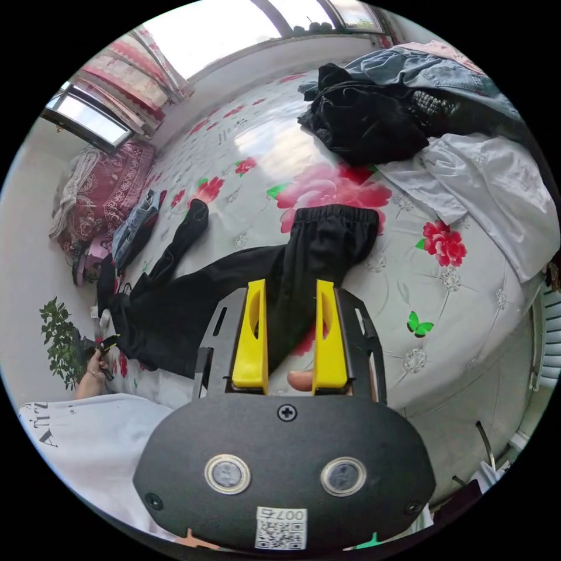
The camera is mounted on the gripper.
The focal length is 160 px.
distance camera to pixel (x=388, y=218): 20 centimeters
range to pixel (x=218, y=169): 41 centimeters
pixel (x=228, y=179)–pixel (x=403, y=409) distance: 58 centimeters
pixel (x=228, y=179) depth value: 37 centimeters
